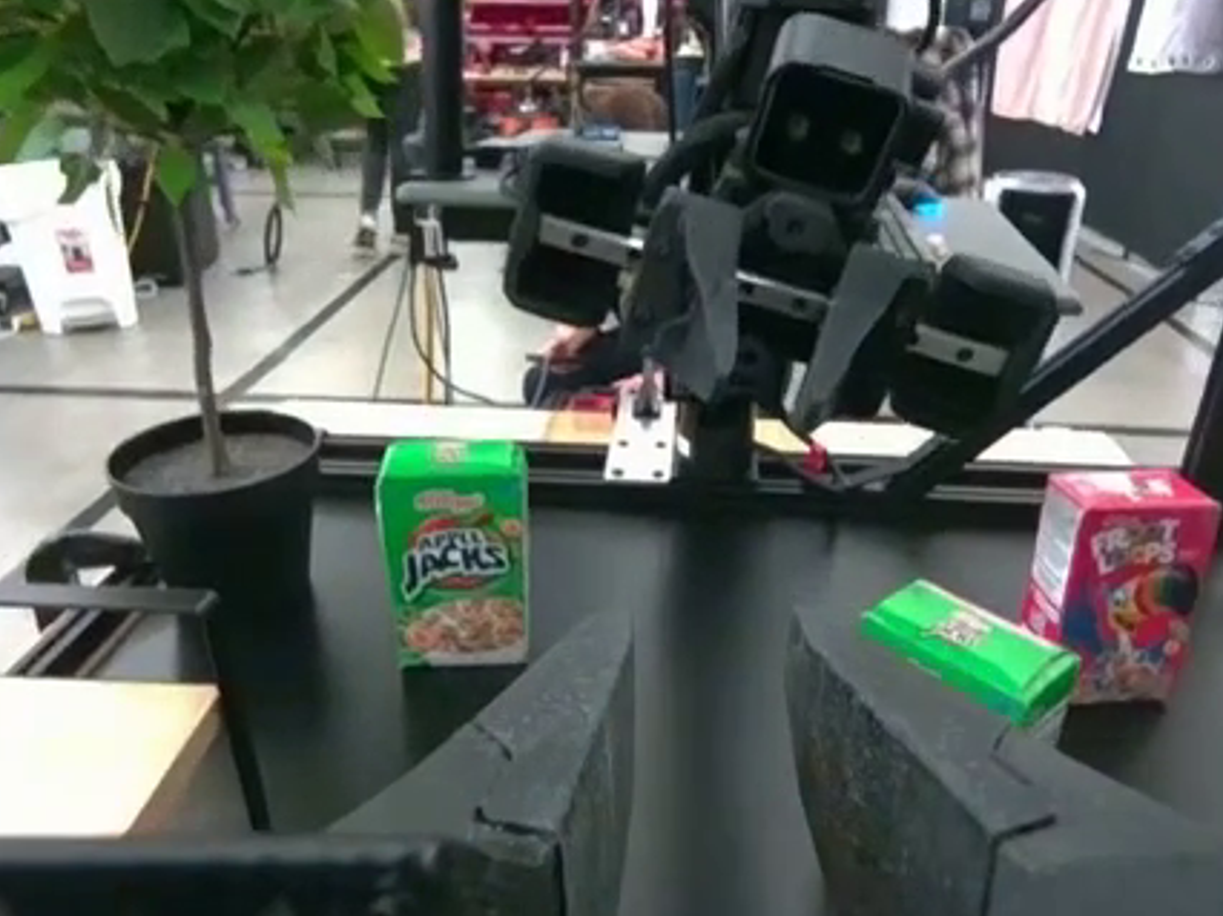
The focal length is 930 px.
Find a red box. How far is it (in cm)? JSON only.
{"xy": [1126, 532], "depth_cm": 46.2}
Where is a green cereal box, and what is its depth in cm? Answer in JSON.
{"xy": [452, 483], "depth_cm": 47.9}
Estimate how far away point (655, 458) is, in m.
0.733
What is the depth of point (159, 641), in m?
0.545
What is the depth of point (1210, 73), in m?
3.968
